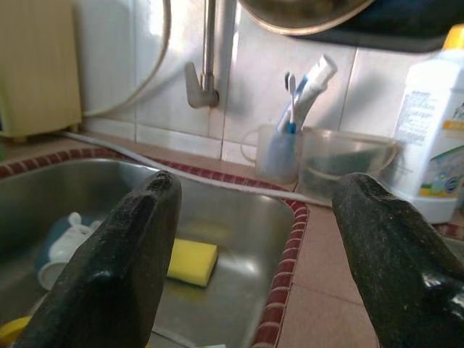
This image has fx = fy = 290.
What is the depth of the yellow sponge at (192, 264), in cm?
46.0
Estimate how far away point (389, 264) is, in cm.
6.5
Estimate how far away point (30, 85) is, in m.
0.472
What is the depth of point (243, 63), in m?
0.474
